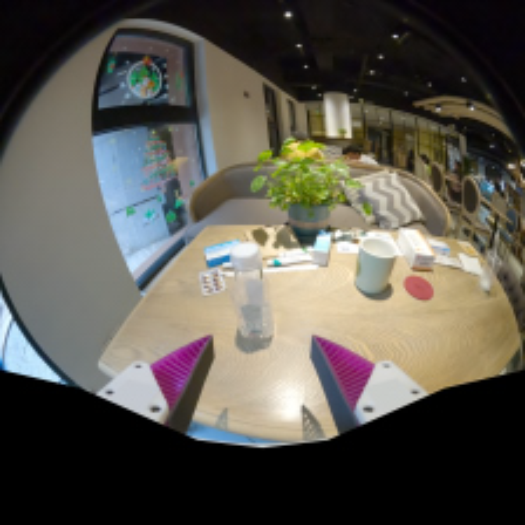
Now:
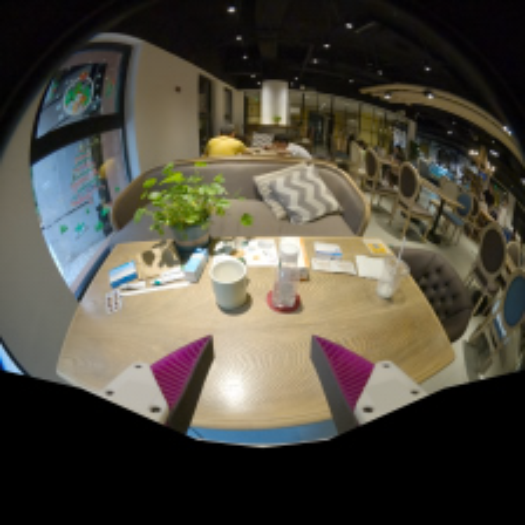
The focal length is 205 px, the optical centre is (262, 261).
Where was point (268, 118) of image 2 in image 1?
[333, 130]
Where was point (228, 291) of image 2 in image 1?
[381, 270]
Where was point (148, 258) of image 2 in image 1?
[260, 238]
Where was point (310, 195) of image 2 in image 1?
[397, 202]
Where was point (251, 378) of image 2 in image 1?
[412, 367]
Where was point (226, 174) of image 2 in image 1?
hidden
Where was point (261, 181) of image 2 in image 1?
[349, 185]
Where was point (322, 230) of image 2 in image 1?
hidden
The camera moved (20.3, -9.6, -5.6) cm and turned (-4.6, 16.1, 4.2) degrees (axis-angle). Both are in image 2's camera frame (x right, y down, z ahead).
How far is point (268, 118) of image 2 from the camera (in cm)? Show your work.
Match in image 1: (333, 130)
Lens distortion: too large to triangulate
Depth by eye ≈ 408.6 cm
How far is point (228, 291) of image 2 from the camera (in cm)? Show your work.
Match in image 1: (381, 270)
Lens distortion: too large to triangulate
Depth by eye ≈ 45.4 cm
